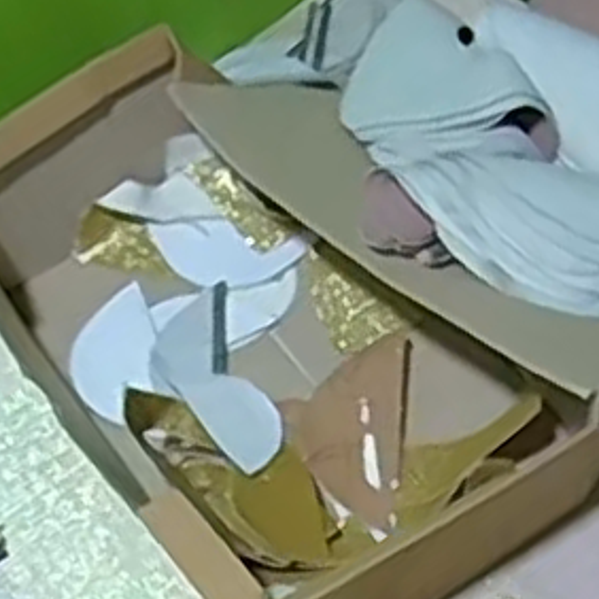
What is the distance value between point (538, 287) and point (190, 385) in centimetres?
20.0

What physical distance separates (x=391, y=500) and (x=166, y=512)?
0.14 metres

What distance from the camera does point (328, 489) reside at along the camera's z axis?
650 millimetres

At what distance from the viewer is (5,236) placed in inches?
29.58

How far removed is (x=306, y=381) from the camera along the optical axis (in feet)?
2.29

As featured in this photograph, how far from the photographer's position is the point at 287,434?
671mm

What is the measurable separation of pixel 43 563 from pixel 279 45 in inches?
14.38

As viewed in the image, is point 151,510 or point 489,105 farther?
point 489,105

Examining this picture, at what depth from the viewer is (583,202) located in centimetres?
64.5

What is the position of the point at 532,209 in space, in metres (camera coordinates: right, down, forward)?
(0.120, -0.047, 0.638)

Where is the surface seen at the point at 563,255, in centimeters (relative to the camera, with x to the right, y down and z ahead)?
(13.6, -2.3, 63.4)

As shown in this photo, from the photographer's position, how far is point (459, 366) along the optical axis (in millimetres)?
675

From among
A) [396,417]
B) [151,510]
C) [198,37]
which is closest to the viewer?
[151,510]

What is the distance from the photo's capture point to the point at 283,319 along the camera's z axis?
725mm

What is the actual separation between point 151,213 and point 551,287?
0.26 meters

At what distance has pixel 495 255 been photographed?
0.63 metres

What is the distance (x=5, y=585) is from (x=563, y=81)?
0.41m

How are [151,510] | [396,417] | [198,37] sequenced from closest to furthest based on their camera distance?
[151,510] → [396,417] → [198,37]

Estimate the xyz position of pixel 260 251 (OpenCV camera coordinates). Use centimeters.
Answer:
(-2.2, -2.8, 74.4)

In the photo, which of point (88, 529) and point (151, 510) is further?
point (88, 529)

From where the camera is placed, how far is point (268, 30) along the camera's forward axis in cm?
84.0

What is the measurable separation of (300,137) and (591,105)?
166 millimetres

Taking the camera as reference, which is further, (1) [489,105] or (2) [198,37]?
(2) [198,37]
